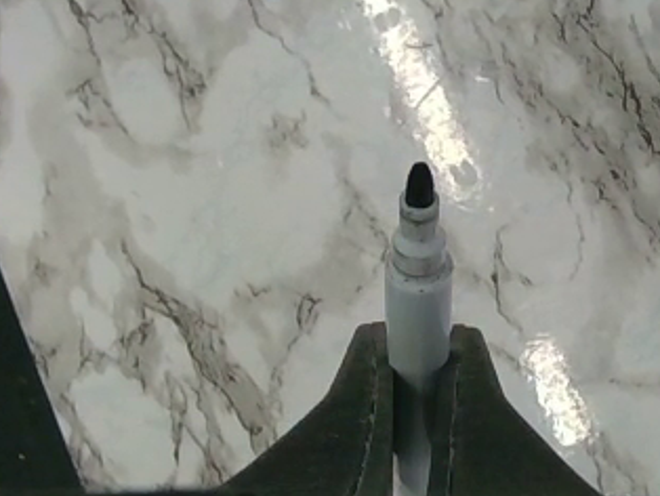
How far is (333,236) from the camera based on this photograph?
0.283m

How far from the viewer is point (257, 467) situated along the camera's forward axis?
8.9 centimetres

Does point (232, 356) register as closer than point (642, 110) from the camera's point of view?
No

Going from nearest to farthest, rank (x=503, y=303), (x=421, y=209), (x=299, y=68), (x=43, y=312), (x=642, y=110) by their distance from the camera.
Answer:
1. (x=421, y=209)
2. (x=642, y=110)
3. (x=503, y=303)
4. (x=299, y=68)
5. (x=43, y=312)

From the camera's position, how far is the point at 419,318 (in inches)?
4.60

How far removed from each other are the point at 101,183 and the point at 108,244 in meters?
0.023

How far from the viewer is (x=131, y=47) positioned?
0.314 meters

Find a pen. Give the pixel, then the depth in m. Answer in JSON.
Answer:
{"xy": [419, 265], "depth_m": 0.112}

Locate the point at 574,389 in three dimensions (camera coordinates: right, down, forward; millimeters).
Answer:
(76, 44, 248)

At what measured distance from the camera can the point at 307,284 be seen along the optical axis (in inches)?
11.36

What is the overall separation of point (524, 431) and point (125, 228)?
0.250m

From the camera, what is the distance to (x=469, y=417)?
0.324 feet

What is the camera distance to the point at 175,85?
307 millimetres

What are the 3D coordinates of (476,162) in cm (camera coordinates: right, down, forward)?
(4.6, -2.7, 25.7)

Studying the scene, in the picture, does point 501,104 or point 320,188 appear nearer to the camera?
point 501,104

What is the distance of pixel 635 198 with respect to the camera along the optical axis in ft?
0.771

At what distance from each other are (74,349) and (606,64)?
0.227m

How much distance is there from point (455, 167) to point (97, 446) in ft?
0.596
